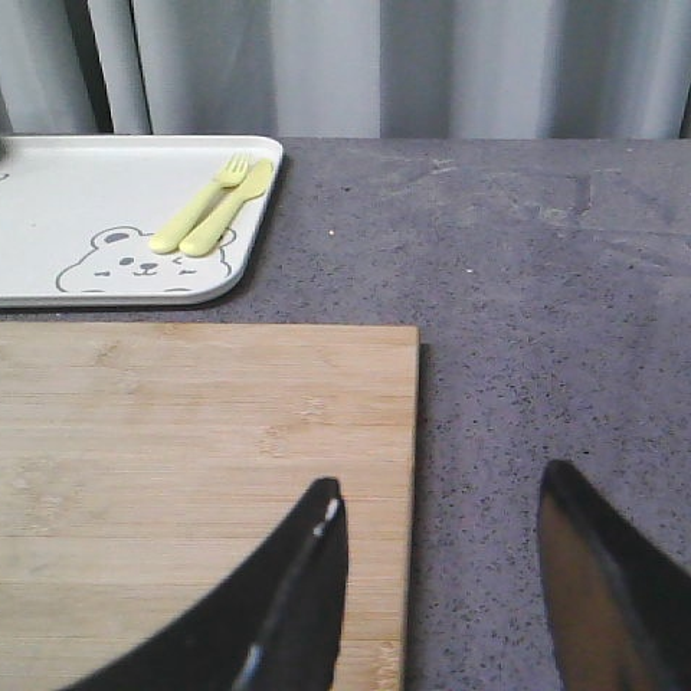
(1) Please estimate how far the wooden cutting board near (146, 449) lies ahead of the gripper tips along its pointing axis.
Solution: approximately 20.1 centimetres
(2) Looking at the image, how far left or right of the fingertips is the wooden cutting board?
Solution: 14.3 centimetres left
